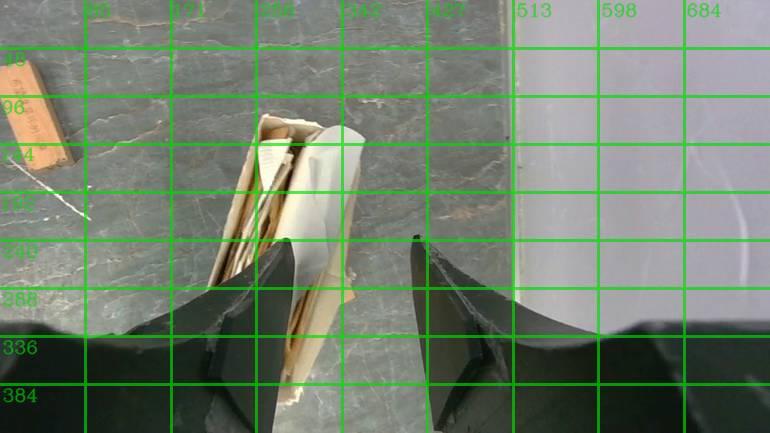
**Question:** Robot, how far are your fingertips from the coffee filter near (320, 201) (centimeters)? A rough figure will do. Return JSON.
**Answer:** {"value_cm": 6}

